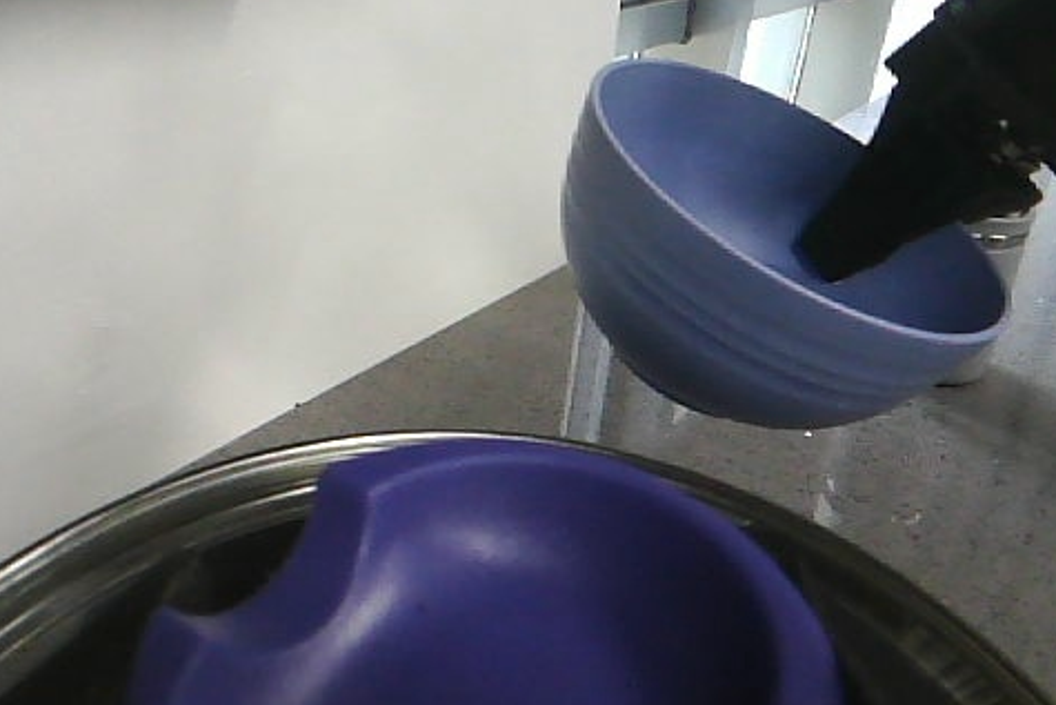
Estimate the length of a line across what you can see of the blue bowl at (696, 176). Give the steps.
True size ~ 12.7 cm
Opposite edges: (567, 169), (957, 364)
Size in the image = sqrt((957 - 567)**2 + (364 - 169)**2) = 436 px
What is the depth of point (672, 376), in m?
0.327
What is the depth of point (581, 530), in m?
0.103
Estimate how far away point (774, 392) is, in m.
0.311
